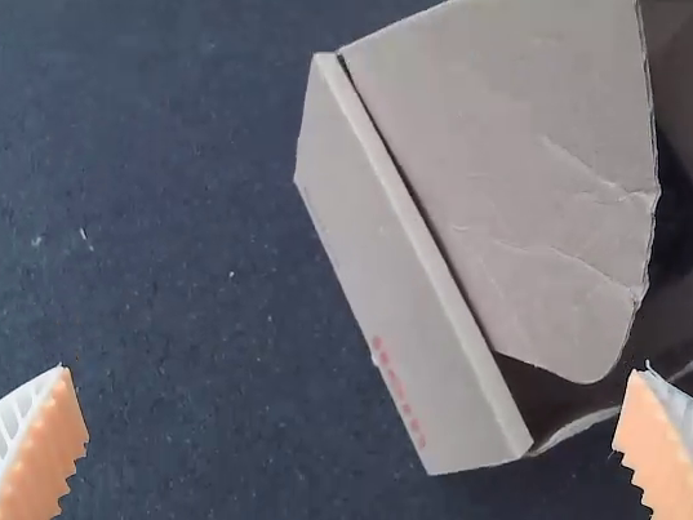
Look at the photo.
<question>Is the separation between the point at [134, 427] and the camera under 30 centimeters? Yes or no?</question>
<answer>yes</answer>
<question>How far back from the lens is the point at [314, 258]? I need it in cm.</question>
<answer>26.7 centimeters</answer>
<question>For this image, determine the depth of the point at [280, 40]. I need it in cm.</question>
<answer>30.4 centimeters</answer>
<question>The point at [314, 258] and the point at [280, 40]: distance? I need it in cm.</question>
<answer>10.6 centimeters</answer>
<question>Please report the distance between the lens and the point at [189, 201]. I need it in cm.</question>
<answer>26.9 centimeters</answer>
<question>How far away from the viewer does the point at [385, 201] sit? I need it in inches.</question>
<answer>7.3 inches</answer>
